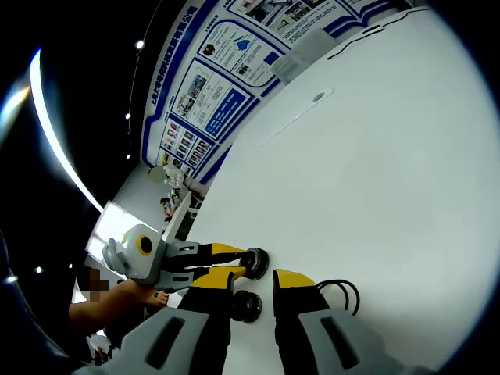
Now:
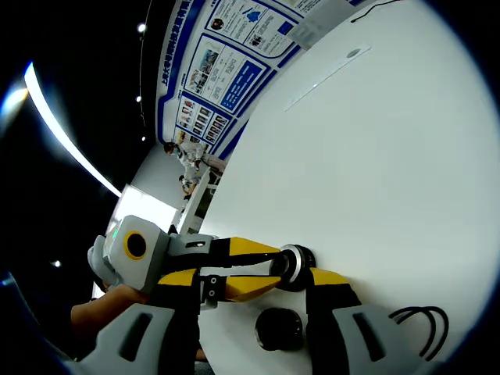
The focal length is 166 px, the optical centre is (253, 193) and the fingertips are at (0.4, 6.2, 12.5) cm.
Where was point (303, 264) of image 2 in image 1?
[259, 260]
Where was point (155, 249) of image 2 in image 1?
[157, 250]
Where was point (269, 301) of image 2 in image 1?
[238, 286]
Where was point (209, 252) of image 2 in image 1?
[197, 253]
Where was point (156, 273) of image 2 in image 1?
[157, 268]
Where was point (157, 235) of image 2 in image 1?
[159, 240]
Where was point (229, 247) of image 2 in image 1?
[211, 249]
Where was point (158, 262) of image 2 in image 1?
[158, 260]
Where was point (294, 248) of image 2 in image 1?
[255, 250]
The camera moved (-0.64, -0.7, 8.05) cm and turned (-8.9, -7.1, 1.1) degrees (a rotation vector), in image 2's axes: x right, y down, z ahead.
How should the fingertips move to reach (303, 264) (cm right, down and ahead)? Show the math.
In image 1: (259, 260)
Lens distortion: too large to triangulate
Estimated depth: about 11.8 cm
Right of the camera: about 3.9 cm
Down from the camera: about 5.6 cm
Offset = (right, down, depth) - fingertips = (3.9, 5.6, 11.8) - (0.4, 6.2, 12.5) = (3.5, -0.6, -0.7) cm
Is that point where the fingertips would close? maybe
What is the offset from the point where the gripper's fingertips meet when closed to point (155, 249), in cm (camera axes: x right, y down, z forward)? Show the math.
In image 1: (157, 250)
Lens distortion: too large to triangulate
Estimated depth: about 13.4 cm
Right of the camera: about -9.4 cm
Down from the camera: about 5.4 cm
Offset = (right, down, depth) - fingertips = (-9.4, 5.4, 13.4) - (0.4, 6.2, 12.5) = (-9.8, -0.8, 0.9) cm
Is that point where the fingertips would close? no
